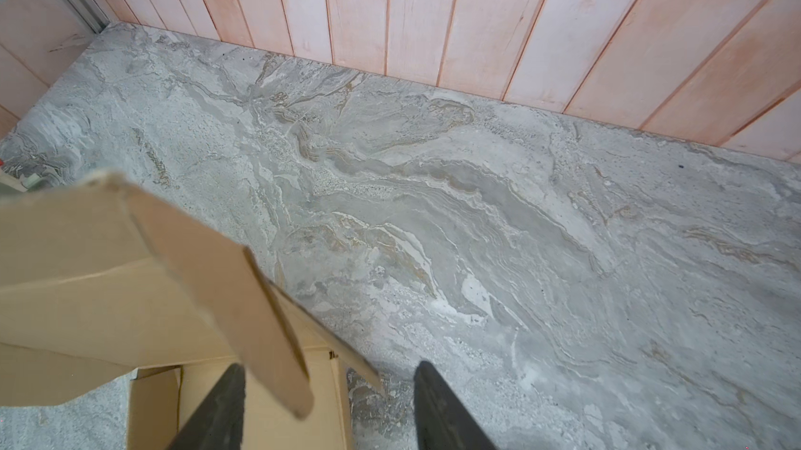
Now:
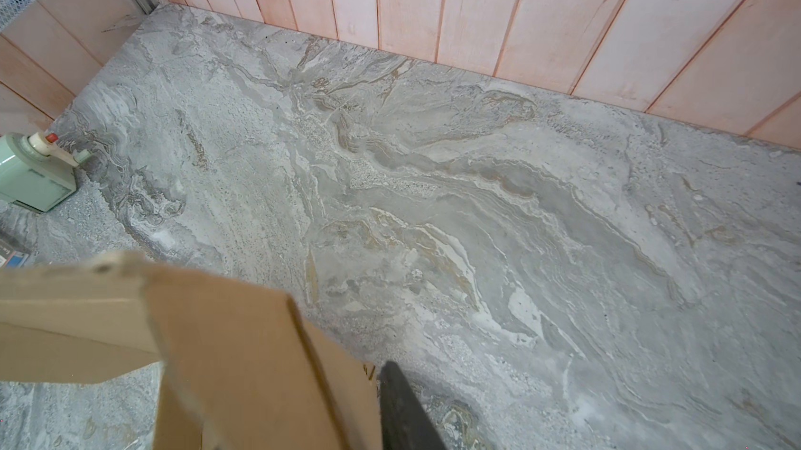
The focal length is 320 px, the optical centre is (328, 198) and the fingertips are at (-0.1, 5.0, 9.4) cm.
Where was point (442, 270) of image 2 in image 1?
[401, 264]
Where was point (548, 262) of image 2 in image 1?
[493, 249]
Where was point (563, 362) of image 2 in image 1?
[511, 336]
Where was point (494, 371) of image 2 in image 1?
[453, 351]
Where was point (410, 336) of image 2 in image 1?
[376, 328]
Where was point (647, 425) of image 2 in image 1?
[581, 381]
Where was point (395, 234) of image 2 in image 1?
[357, 234]
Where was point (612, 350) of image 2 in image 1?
[550, 320]
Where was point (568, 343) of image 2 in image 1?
[514, 318]
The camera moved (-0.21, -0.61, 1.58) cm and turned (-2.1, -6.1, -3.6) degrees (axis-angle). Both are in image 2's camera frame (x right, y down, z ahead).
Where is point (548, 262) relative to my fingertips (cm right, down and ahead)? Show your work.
In image 1: (493, 249)
Lens distortion: small
Corrected for the turn = (493, 249) rotated by (2.1, 6.1, 3.6) degrees = (534, 252)
Parallax in x = 534 − 548 = -14 px
Pixels from centre = 534 − 328 = 206 px
Depth = (focal length × move right − pixels from centre × move ahead) / parallax = (320 × (-0.21) − 206 × 1.58) / (-14) = (-67.2 − 325.48) / (-14) = -392.68 / (-14) = 28.0 cm
Right of the camera ≈ 19.5 cm
Down from the camera ≈ 5.3 cm
Offset = (right, down, depth) − fingertips = (19.5, 5.3, 28.0) − (-0.1, 5.0, 9.4) = (19.6, 0.3, 18.6) cm
Between the fingers? no
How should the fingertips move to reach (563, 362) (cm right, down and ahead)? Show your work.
In image 1: (511, 336)
Lens distortion: small
Corrected for the turn = (511, 336) rotated by (2.1, 6.1, 3.6) degrees = (546, 344)
Parallax in y = 344 − 362 = -18 px
Pixels from centre = 344 − 198 = 146 px
Depth = (focal length × move down − pixels from centre × move ahead) / parallax = (320 × (-0.61) − 146 × 1.58) / (-18) = (-195.2 − 230.68) / (-18) = -425.88 / (-18) = 23.7 cm
Right of the camera ≈ 17.6 cm
Down from the camera ≈ 11.5 cm
Offset = (right, down, depth) − fingertips = (17.6, 11.5, 23.7) − (-0.1, 5.0, 9.4) = (17.7, 6.5, 14.3) cm
Between the fingers? no
